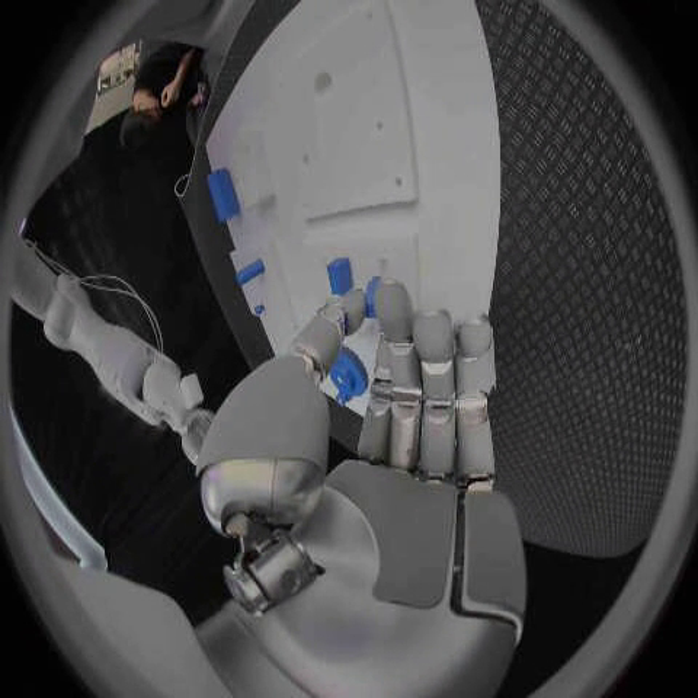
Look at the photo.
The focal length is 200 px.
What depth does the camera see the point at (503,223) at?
3.4 inches
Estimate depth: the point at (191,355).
23.4 inches
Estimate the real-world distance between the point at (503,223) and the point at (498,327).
2.3 inches
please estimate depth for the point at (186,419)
10.0 inches
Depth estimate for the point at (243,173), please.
6.5 inches
